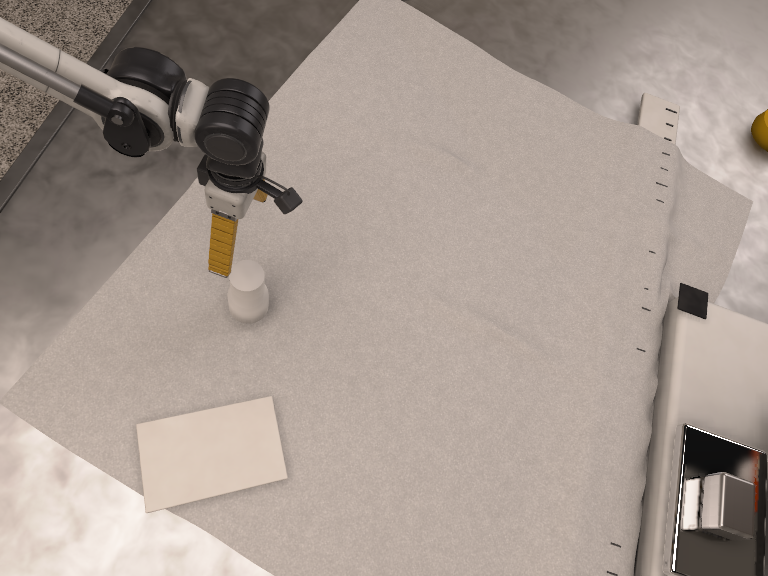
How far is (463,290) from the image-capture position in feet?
3.908

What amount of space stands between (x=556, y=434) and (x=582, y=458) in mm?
59

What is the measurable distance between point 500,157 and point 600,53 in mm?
456

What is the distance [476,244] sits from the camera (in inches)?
48.76

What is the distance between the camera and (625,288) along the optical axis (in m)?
1.228

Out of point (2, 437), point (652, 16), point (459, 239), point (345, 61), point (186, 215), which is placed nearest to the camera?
point (2, 437)

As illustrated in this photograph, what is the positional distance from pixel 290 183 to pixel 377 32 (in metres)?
0.469

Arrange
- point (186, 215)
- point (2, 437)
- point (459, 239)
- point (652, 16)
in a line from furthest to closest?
point (652, 16), point (459, 239), point (186, 215), point (2, 437)

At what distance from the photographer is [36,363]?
0.998m

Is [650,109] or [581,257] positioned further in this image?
[650,109]

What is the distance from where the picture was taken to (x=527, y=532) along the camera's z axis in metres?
1.025

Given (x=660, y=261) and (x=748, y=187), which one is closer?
(x=660, y=261)

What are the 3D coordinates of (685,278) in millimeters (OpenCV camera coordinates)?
(639, -20, 1296)

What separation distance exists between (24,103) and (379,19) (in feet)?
4.462

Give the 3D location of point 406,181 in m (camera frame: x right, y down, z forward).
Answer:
(0.047, -0.221, 1.270)

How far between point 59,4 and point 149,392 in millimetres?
1925

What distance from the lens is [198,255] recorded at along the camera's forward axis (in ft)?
3.686

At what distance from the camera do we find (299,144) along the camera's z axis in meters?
1.260

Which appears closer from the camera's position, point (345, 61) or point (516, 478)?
point (516, 478)

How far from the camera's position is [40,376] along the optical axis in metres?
0.991

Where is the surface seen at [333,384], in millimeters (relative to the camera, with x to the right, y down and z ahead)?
(-88, 169, 1071)

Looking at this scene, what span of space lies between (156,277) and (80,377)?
20.9cm

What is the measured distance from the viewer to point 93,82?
61.8 centimetres
